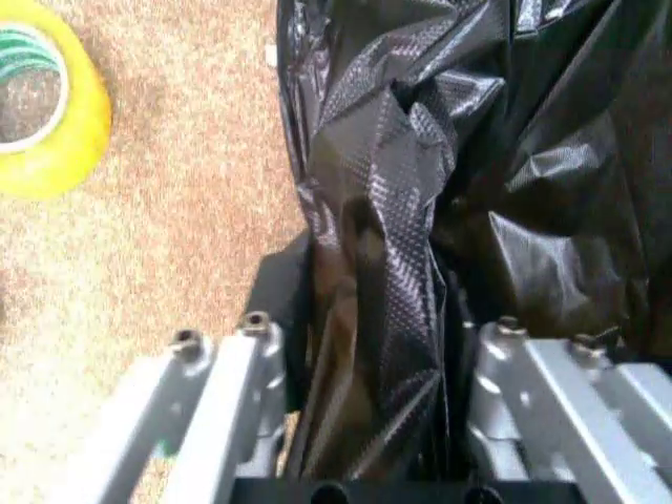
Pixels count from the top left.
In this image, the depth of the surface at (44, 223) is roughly 0.303m.
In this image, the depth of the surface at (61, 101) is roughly 0.284m.
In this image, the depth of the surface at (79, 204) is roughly 0.311m.
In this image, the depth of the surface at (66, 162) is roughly 0.293m.
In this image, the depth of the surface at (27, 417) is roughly 0.278m.
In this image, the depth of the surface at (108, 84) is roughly 0.333m.
